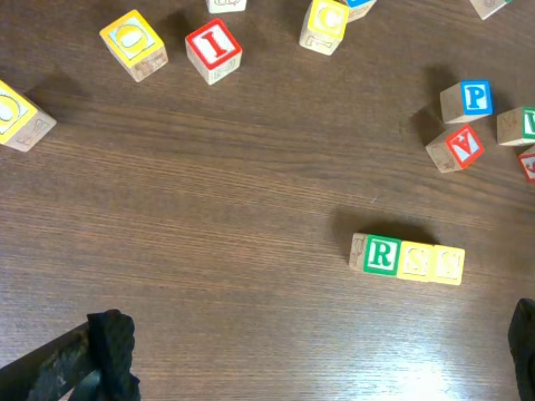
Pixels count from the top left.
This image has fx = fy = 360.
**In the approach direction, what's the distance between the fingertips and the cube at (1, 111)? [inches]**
6.2

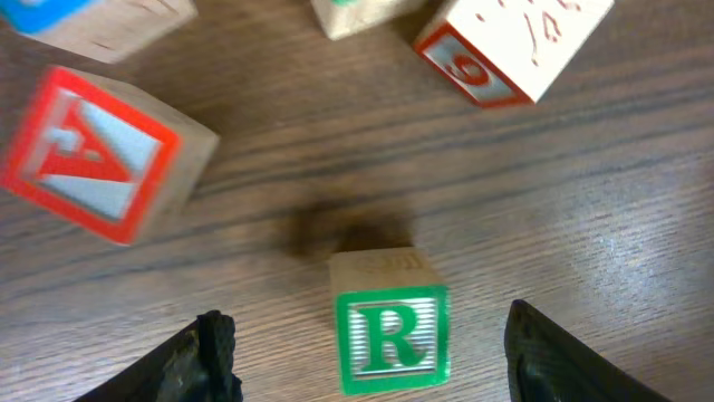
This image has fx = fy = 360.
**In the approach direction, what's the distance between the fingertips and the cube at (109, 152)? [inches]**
0.3

